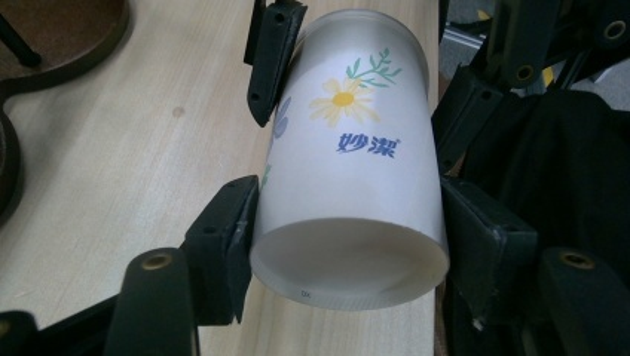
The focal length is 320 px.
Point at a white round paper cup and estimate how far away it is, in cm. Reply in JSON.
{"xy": [351, 249], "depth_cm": 7.0}
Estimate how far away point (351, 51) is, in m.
0.09
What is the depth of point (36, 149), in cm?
14.4
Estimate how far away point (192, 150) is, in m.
0.16
